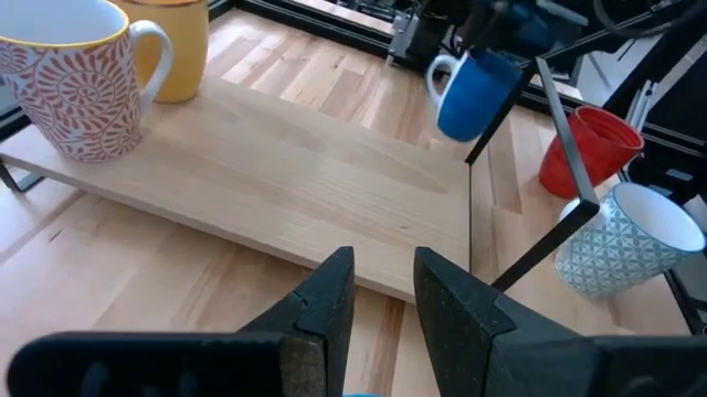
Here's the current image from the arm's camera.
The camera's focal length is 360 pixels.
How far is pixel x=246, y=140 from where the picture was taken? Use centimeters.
36.2 centimeters

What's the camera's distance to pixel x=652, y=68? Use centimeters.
58.9 centimeters

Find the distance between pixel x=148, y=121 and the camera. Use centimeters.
34.6 centimeters

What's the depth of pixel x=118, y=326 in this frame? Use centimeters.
26.0 centimeters

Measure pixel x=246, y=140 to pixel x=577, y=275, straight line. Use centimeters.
37.3 centimeters

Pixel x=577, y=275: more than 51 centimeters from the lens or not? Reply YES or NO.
NO

